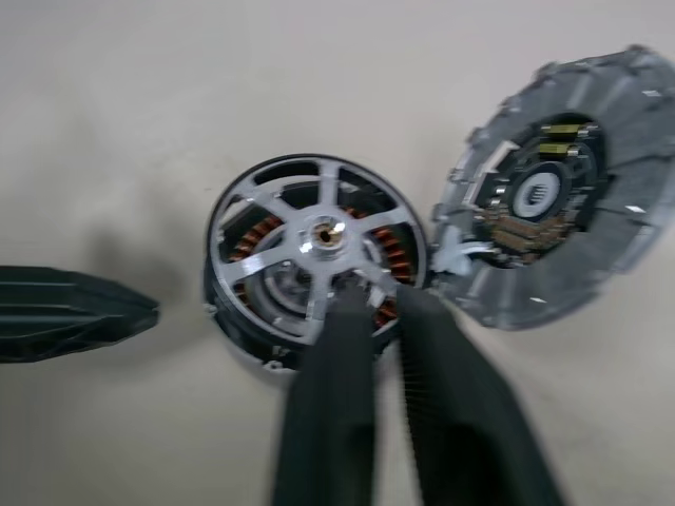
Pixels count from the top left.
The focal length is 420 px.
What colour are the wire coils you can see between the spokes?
Copper orange
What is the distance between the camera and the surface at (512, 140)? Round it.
6 in
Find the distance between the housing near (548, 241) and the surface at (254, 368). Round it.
4 in
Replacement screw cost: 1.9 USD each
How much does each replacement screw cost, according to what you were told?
1.9 USD
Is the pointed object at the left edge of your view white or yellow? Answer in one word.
Black
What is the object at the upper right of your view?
It is a round, ribbed part with a circuit board in its centre.
